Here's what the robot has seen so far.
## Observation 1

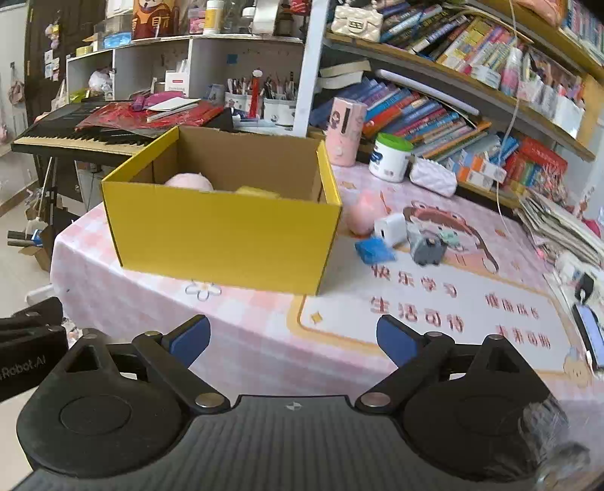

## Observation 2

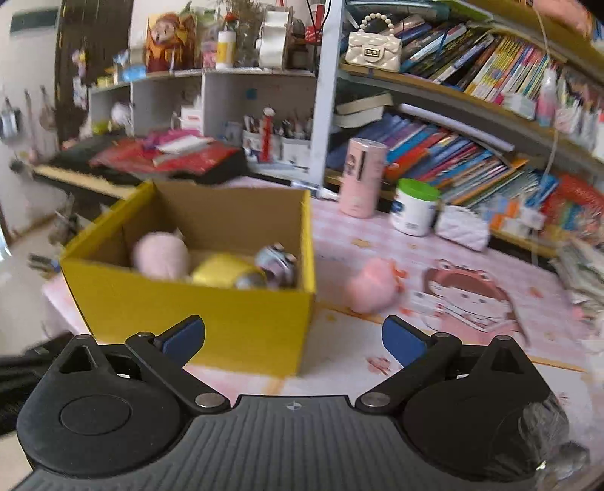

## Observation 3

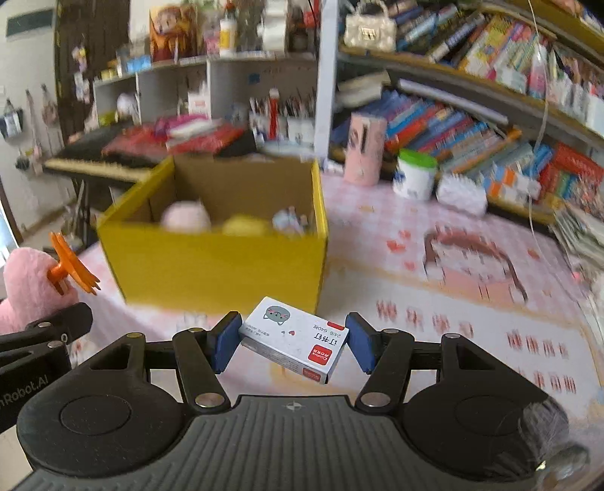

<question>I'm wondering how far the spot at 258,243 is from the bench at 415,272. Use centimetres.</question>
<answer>Around 26.0 cm</answer>
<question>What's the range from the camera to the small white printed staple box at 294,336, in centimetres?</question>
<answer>Around 12.9 cm</answer>
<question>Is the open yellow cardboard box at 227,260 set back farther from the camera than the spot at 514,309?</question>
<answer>Nope</answer>
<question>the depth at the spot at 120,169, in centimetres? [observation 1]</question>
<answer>Around 25.4 cm</answer>
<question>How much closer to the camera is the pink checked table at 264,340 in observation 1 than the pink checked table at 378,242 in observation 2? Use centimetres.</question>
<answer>24.5 cm</answer>
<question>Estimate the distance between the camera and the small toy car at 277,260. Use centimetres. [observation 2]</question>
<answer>Around 36.3 cm</answer>
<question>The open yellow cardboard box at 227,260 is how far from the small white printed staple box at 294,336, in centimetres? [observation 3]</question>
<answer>Around 14.6 cm</answer>
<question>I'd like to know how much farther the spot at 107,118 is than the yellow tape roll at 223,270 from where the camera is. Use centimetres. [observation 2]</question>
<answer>Around 78.8 cm</answer>
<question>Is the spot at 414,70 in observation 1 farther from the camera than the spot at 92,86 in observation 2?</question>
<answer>Nope</answer>
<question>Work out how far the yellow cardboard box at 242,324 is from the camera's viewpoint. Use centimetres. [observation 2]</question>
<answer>Around 21.8 cm</answer>
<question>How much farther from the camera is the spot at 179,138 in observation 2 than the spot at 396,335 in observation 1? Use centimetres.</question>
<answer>64.9 cm</answer>
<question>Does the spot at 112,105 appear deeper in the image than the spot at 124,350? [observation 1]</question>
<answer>Yep</answer>
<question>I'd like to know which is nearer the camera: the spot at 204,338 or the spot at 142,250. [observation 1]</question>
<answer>The spot at 204,338</answer>
